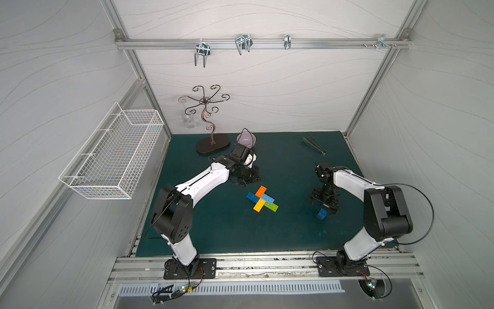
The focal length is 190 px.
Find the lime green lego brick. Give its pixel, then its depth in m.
(274, 207), 0.910 m
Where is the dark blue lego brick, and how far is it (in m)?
(250, 195), 0.944 m
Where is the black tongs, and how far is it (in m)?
(318, 148), 1.154 m
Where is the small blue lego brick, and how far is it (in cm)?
(322, 213), 88.6 cm
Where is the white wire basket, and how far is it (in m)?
(131, 138), 0.777 m
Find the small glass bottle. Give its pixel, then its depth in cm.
(189, 120), 99.6 cm
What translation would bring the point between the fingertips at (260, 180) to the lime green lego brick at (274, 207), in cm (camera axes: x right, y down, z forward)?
6.8, 13.9, 4.6
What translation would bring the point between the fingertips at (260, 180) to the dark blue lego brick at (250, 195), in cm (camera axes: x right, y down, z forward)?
-4.8, 8.8, 7.9
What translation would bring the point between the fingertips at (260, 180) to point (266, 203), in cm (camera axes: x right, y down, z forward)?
3.0, 11.8, 5.4
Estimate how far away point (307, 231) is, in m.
0.85
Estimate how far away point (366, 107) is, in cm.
108.3
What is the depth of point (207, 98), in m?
0.96
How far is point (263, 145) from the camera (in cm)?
117.8
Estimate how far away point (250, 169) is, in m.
0.79
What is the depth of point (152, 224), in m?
0.49
